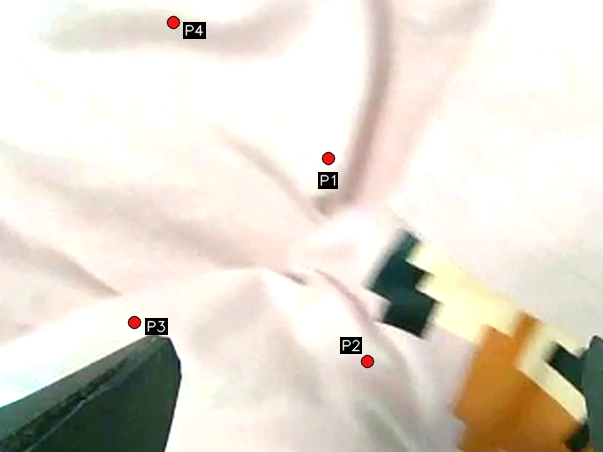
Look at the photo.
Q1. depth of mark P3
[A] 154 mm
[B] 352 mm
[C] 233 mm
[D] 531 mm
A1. C

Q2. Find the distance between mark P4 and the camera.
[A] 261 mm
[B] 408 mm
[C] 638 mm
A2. A

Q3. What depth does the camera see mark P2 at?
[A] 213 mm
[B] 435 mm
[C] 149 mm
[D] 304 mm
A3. A

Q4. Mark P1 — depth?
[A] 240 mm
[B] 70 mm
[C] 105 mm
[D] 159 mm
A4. A

